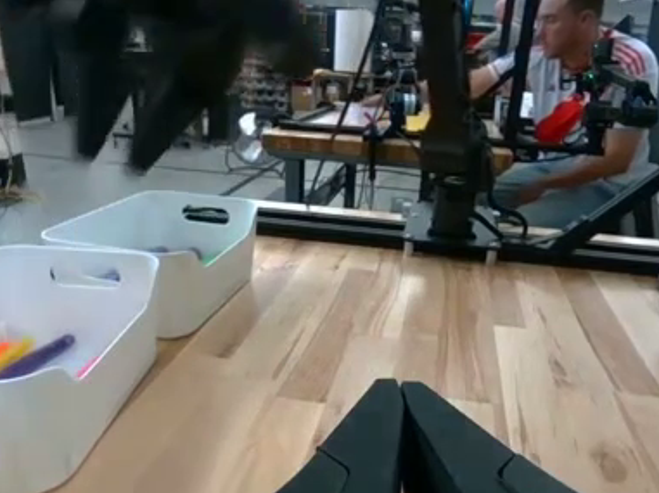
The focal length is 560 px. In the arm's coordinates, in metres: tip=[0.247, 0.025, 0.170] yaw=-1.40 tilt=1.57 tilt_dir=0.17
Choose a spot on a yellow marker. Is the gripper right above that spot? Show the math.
Yellow marker: at (18, 350)
Spot straight below the gripper: below the image
Gap right in the image ≈ -0.269 m
Gap up in the image ≈ 0.303 m
Image right, in the arm's axes = (cos(yaw), sin(yaw)) = (cos(-1.40), sin(-1.40)) = (0.170, -0.985)
Image up, in the arm's axes = (-sin(yaw), cos(yaw)) = (0.985, 0.170)
Move = gap right × image right + gap up × image up = -0.269 × (0.170, -0.985) + 0.303 × (0.985, 0.170) = (0.253, 0.316) m
Goal = tip + move = (0.247, 0.025) + (0.253, 0.316) = (0.500, 0.341) m
Length of the move = √(0.253² + 0.316²) = 0.405 m
Lined up (within 0.02 m)? 0.405 ≥ 0.02, so no
